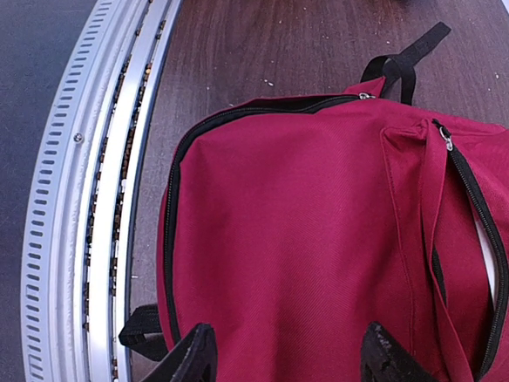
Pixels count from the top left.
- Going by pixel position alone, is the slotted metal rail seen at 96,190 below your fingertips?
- No
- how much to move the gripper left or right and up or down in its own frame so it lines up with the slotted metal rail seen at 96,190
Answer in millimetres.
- Left: 191 mm, down: 27 mm
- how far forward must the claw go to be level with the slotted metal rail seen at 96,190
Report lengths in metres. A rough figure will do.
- 0.17 m
